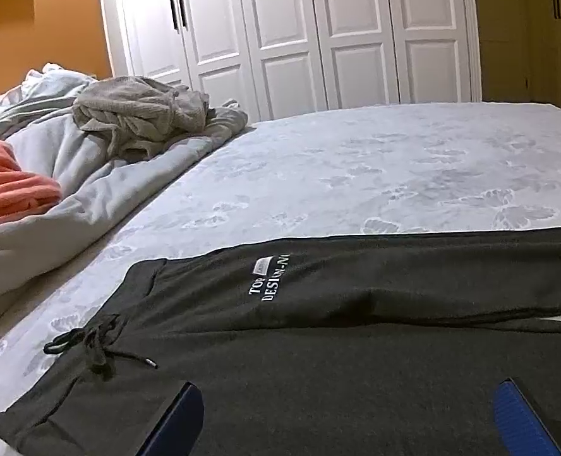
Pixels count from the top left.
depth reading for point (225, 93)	2.3 metres
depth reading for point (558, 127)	0.9 metres
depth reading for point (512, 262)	0.3 metres
